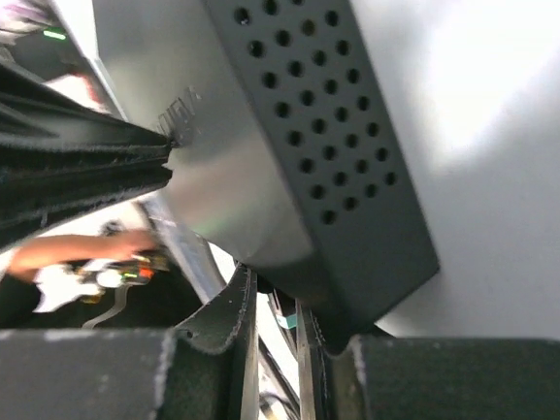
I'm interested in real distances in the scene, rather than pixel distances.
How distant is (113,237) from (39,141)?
3.282 ft

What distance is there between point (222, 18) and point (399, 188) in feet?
0.170

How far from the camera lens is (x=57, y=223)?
11.6 cm

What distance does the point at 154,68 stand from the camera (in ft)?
0.383

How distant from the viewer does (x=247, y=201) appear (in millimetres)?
106

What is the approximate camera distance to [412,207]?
0.088 m

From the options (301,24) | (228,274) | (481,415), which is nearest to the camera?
(481,415)

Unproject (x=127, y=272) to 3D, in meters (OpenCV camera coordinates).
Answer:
(-0.421, 0.172, 1.048)

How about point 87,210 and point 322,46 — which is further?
point 87,210

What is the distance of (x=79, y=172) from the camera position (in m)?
0.118

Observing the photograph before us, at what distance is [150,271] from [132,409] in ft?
3.573

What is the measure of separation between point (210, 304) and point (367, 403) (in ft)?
0.222

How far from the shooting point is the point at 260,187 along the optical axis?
94 millimetres

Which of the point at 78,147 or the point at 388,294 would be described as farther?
the point at 78,147

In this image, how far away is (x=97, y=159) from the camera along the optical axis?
119mm

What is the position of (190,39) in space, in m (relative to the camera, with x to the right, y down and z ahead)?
(-0.020, -0.038, 0.085)

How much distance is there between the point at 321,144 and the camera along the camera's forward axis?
82 mm

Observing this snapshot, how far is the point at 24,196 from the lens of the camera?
0.346ft

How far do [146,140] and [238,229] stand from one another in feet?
0.141

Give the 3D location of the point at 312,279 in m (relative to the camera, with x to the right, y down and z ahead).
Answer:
(0.008, 0.017, 0.093)

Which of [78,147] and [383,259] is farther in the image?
[78,147]

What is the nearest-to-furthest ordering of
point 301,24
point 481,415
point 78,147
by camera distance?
point 481,415 → point 301,24 → point 78,147

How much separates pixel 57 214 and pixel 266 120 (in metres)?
0.075
